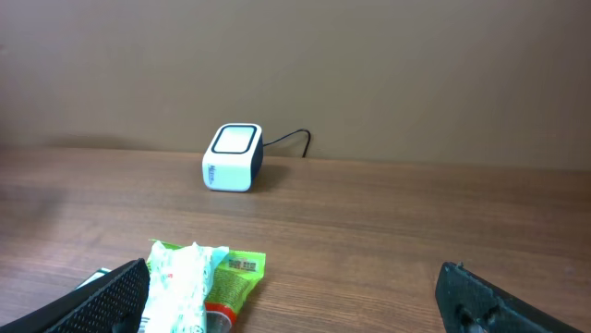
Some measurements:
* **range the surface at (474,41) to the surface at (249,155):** 41.8cm
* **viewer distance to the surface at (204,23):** 57.5cm
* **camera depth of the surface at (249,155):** 51.0cm
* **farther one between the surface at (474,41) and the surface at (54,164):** the surface at (54,164)
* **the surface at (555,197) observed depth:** 46.1cm
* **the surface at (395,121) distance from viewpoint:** 57.6cm
